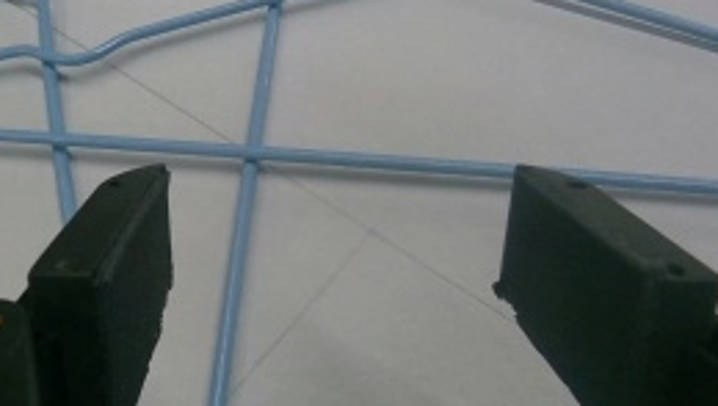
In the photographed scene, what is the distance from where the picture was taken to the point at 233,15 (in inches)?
8.98

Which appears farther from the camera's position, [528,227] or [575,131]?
[575,131]

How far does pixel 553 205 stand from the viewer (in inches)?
3.54

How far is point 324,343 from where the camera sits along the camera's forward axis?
0.519 feet

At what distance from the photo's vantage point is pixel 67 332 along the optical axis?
66 millimetres

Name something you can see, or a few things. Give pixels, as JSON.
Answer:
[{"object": "crossing wires", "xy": [252, 158]}]

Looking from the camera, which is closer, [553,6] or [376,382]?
[376,382]

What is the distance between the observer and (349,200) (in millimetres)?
183

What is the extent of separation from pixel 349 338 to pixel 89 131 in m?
0.114

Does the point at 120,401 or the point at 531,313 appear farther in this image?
the point at 531,313

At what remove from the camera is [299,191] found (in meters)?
0.184

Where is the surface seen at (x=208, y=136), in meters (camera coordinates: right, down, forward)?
(-0.050, -0.022, 0.195)

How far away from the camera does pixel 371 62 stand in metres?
0.215

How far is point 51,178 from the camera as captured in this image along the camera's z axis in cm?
18.5

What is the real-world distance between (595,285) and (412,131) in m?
0.122

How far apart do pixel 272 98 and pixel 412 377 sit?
0.104 metres

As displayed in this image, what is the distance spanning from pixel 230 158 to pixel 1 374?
0.139 metres

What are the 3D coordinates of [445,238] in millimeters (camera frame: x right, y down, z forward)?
(24, 10, 176)
